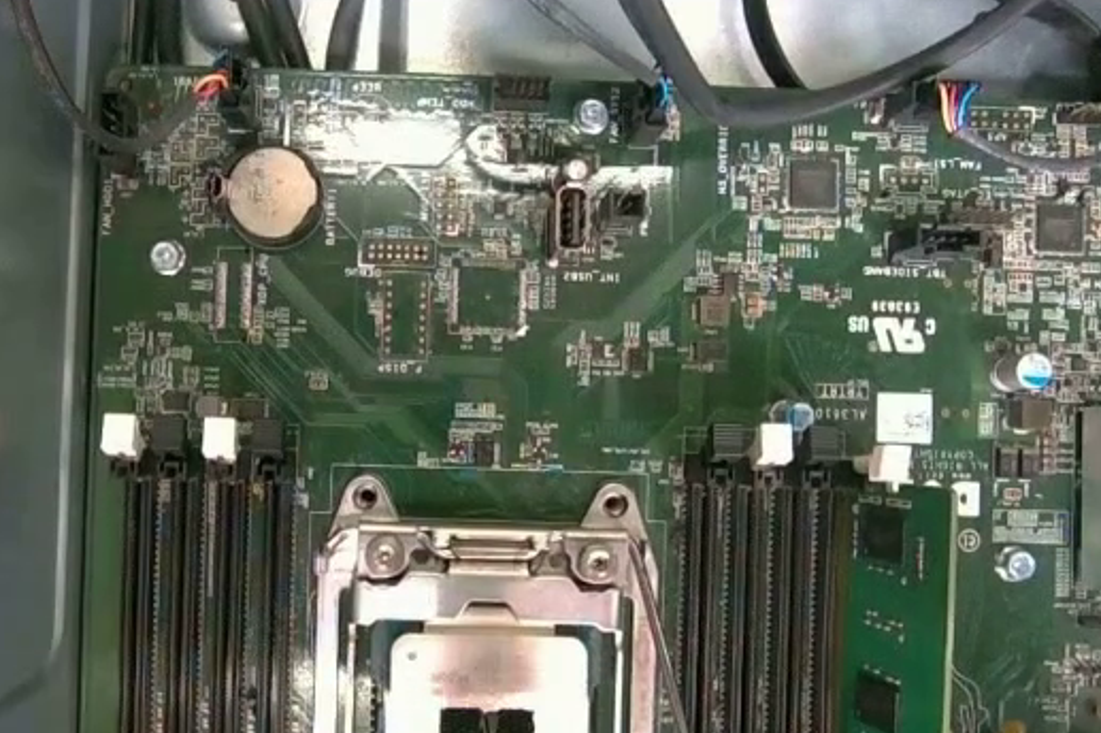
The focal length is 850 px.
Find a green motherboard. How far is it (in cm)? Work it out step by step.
Pixel: (535, 292)
Endpoints: (91, 480), (1077, 482)
Apparent size = sqrt((1077 - 91)^2 + (482 - 480)^2) = 986 px
True size ≈ 22.4 cm
Depth = focal length * true size / apparent size = 850 * 22.4 / 986 = 19.3 cm
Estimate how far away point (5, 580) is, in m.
0.158
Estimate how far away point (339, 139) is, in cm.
19.1
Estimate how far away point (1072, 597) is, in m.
0.191
